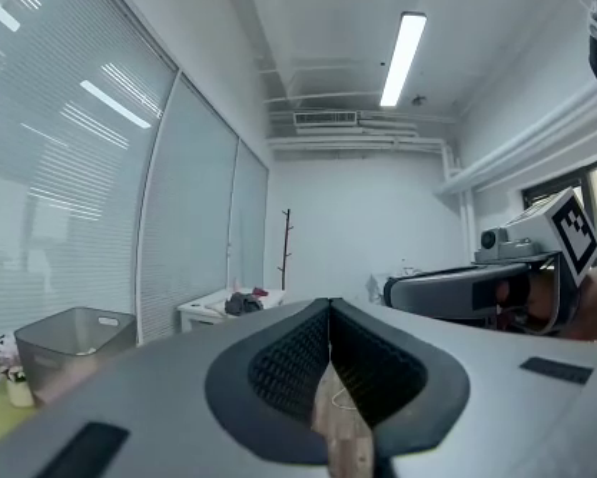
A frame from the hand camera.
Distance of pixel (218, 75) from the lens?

The camera is separated from pixel (218, 75) by 1623 mm.

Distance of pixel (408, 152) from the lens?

The camera is separated from pixel (408, 152) by 3082 mm.

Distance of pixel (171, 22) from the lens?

The camera is separated from pixel (171, 22) by 924 mm.

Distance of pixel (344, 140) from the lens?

The camera is separated from pixel (344, 140) by 2907 mm.

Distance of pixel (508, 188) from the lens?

The camera is separated from pixel (508, 188) by 1869 mm.

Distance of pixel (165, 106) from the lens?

The camera is separated from pixel (165, 106) by 1162 mm.

